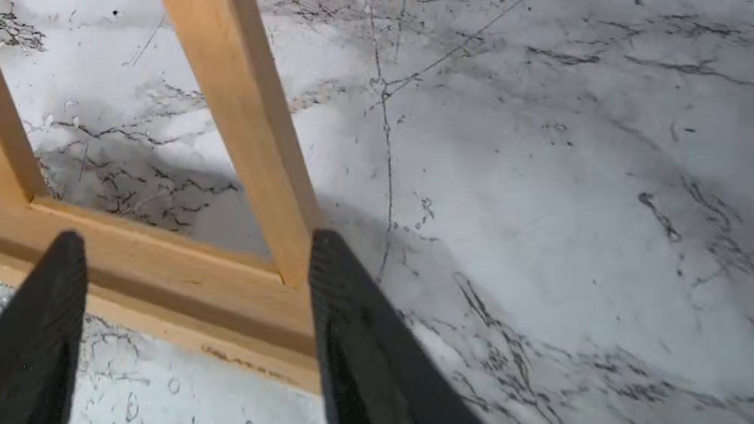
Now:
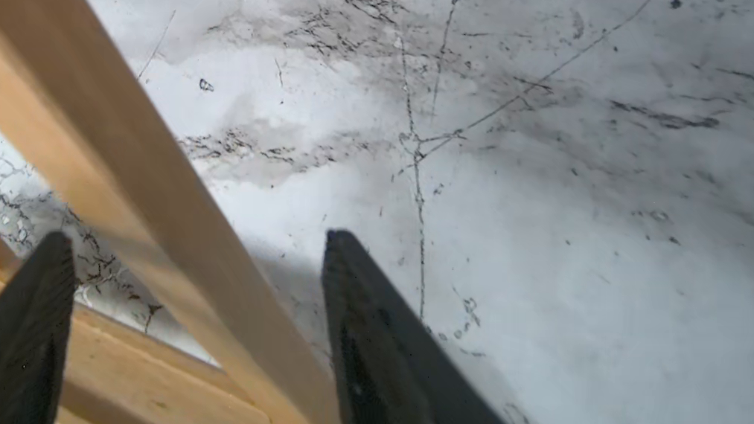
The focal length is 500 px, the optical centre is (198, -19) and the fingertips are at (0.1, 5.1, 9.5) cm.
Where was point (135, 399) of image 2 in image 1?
[170, 280]
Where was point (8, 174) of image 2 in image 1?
[29, 131]
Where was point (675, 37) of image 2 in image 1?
out of view
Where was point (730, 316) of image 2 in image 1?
[607, 193]
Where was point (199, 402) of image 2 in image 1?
[224, 278]
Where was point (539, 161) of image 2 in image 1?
[475, 93]
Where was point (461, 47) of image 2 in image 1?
[416, 10]
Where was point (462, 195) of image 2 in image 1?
[419, 122]
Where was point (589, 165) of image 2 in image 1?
[511, 94]
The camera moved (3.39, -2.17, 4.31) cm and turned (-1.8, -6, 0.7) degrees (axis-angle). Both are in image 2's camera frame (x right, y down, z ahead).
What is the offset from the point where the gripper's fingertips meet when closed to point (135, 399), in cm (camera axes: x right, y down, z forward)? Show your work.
In image 1: (170, 280)
Lens distortion: small
With the camera's turn undone = (170, 280) rotated by (1.8, 6, -0.7) degrees = (226, 259)
Shift in y = 259 - 399 = -140 px
Pixels from centre = 259 - (-19) = 278 px
Depth = (focal length × move down - pixels from centre × move ahead) / shift = (500 × (-2.17) - 278 × 4.31) / (-140) = (-1085 - 1198.18) / (-140) = -2283.18 / (-140) = 16.3 cm
Right of the camera ≈ -2.1 cm
Down from the camera ≈ 12.8 cm
From the fingertips = (right, down, depth) - fingertips = (-2.1, 12.8, 16.3) - (0.1, 5.1, 9.5) = (-2.2, 7.7, 6.8) cm
Would closing now pinch that exact spot? no
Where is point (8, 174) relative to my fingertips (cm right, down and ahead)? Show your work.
In image 1: (29, 131)
Lens distortion: small
With the camera's turn undone = (29, 131) rotated by (1.8, 6, -0.7) degrees = (88, 112)
Shift in x = 88 - 8 = 80 px
Pixels from centre = 88 - 198 = -110 px
Depth = (focal length × move right - pixels from centre × move ahead) / shift = (500 × 3.39 - (-110) × 4.31) / 80 = (1695 - (-474.1)) / 80 = 2169.1 / 80 = 27.1 cm
Right of the camera ≈ -10.3 cm
Down from the camera ≈ 9.8 cm
From the fingertips = (right, down, depth) - fingertips = (-10.3, 9.8, 27.1) - (0.1, 5.1, 9.5) = (-10.4, 4.7, 17.6) cm
Would closing now pinch that exact spot? no
